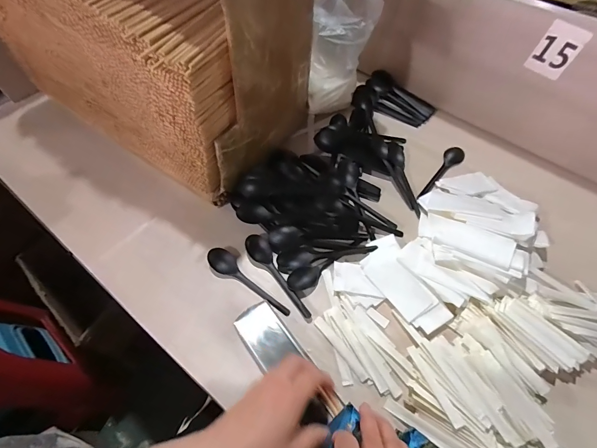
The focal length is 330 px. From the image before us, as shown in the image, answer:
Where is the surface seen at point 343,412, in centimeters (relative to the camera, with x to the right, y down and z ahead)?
(4.9, 20.8, 37.1)

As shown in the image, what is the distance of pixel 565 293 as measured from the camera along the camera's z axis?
0.442 metres

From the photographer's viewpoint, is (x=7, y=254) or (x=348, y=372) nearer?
(x=348, y=372)

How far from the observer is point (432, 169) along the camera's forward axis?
0.562 meters

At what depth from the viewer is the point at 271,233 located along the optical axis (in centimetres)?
49.2

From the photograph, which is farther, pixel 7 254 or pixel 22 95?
pixel 7 254

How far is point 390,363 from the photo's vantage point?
1.348 feet

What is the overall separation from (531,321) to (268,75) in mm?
452

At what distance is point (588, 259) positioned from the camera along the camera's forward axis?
0.488 metres

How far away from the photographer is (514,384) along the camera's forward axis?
0.383 m

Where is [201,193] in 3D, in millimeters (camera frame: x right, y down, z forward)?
(-149, -47, 506)

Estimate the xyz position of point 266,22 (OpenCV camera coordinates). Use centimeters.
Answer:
(-3.8, -23.9, 39.3)

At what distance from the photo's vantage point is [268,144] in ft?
1.752

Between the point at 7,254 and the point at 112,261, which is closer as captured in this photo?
the point at 112,261

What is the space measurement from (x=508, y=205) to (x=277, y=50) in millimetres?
409

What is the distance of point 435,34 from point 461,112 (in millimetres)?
147

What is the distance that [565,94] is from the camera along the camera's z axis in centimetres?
53.7

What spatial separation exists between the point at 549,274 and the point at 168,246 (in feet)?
1.795

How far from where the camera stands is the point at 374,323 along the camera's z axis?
0.438m

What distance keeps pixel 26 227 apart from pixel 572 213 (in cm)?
111.5

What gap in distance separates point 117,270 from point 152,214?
0.324 ft

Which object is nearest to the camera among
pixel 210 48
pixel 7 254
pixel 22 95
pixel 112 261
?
pixel 210 48

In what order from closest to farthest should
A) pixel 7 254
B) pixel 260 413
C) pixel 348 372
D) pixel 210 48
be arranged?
pixel 260 413 < pixel 210 48 < pixel 348 372 < pixel 7 254
